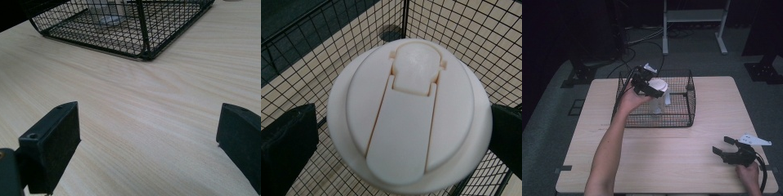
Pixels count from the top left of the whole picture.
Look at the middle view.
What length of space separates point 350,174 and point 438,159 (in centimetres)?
20.7

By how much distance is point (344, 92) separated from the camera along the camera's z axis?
3.47 inches

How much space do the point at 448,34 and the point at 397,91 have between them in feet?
1.063

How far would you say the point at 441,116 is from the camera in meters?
0.073

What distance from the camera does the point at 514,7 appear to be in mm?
382

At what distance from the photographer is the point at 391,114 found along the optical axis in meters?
0.073

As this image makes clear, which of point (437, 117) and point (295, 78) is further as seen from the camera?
point (295, 78)

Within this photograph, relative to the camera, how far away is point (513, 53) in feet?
1.091

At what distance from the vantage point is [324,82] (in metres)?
0.307

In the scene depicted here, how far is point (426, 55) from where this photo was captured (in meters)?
0.087

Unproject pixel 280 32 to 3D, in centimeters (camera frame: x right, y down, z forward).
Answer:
(-9.0, -5.3, 14.0)

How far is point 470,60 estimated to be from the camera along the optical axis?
0.327 meters

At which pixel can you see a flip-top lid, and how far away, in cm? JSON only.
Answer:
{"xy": [409, 118], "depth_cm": 7.2}

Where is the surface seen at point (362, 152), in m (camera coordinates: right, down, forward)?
(-0.011, 0.021, 0.068)

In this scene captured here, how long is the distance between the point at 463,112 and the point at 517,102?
274 millimetres

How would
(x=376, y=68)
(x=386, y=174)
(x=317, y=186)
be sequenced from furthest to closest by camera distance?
1. (x=317, y=186)
2. (x=376, y=68)
3. (x=386, y=174)

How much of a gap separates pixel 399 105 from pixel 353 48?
0.291 m

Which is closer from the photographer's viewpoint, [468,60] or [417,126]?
[417,126]
